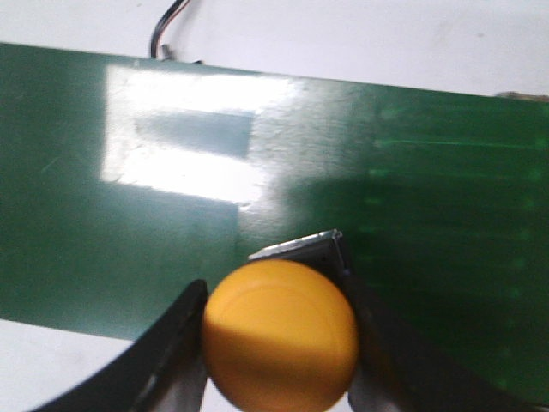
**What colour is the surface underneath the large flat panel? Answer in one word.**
White

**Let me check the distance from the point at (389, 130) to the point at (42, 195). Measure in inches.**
7.4 inches.

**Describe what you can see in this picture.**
A shiny, dark green panel lies across a white surface, with bright light reflecting off its left side. At the bottom, a blurry, round orange object sits between the black fingers of a gripper, close to the camera. A thin dark cable is visible near the top edge.

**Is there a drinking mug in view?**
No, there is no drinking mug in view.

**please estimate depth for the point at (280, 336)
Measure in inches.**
3.6 inches.

